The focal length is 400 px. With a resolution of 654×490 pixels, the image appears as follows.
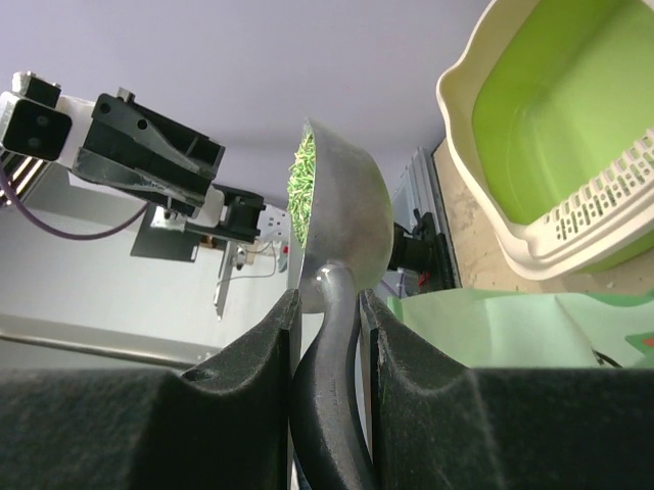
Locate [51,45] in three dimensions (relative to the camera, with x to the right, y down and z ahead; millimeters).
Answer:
(-535, -389, 752)

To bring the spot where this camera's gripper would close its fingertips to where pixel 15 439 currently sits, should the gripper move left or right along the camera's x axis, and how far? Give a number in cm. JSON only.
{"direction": "left", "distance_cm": 2.4}

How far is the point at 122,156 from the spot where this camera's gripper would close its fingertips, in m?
0.240

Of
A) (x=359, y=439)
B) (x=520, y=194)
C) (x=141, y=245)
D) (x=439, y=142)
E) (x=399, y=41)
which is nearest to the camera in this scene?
(x=359, y=439)

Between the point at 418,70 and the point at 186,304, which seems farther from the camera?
the point at 186,304

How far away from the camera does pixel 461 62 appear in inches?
21.64

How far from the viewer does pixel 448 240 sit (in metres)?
0.761

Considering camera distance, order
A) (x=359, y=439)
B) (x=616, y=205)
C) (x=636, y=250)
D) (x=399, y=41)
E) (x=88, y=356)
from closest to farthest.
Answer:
(x=359, y=439), (x=616, y=205), (x=636, y=250), (x=399, y=41), (x=88, y=356)

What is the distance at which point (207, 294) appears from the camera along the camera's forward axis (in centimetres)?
300.0

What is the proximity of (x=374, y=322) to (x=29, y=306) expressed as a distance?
11.415ft

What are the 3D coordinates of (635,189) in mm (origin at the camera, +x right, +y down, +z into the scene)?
(244, -49, 320)

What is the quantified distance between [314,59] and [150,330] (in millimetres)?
2607

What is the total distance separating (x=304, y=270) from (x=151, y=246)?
144.1cm

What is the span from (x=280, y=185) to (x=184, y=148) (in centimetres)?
71.7

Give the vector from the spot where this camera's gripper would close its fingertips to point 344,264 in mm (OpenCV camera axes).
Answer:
(5, -10, 7)

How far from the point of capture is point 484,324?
0.898ft

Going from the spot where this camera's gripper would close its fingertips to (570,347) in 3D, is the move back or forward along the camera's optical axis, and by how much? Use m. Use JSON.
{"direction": "forward", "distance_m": 0.083}

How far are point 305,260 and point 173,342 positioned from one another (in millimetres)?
2991

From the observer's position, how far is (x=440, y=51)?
0.753 meters

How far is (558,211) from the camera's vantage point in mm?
402

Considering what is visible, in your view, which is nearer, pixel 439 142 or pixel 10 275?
pixel 439 142

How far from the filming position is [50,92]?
0.310 metres

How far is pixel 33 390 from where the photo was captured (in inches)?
1.32

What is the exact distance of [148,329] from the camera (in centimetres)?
285.0

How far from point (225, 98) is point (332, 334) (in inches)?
32.89

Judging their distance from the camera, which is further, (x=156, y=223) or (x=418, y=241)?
(x=156, y=223)

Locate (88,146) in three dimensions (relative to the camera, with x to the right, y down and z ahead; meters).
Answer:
(-0.187, -0.079, 0.303)
